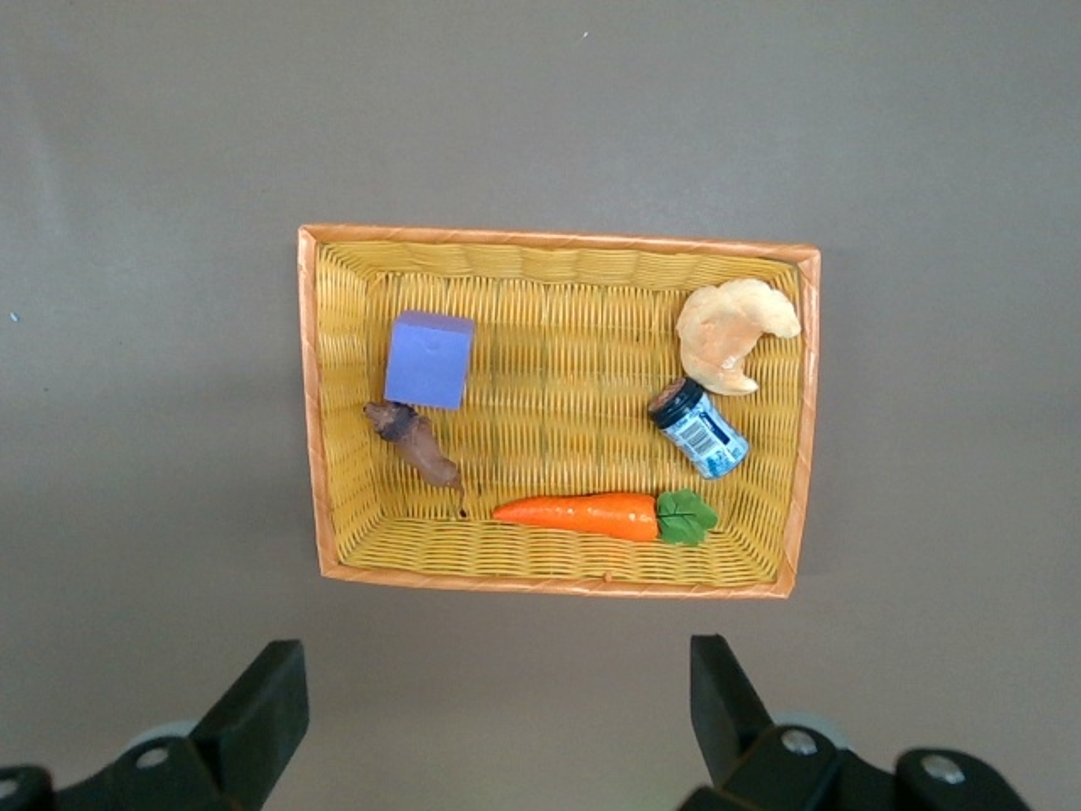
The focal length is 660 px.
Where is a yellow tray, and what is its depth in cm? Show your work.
Position in the image: (558, 262)
Edge pixels: (304, 403), (815, 425)
Apparent size = √((815 - 304)² + (425 - 403)²) = 511 px
Real size ≈ 39.9 cm
Distance = focal length × real size / apparent size = 660 × 39.9 / 511 = 51.5 cm
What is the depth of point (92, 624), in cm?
61.0
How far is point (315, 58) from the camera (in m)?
0.529
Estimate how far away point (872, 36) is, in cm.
52.0
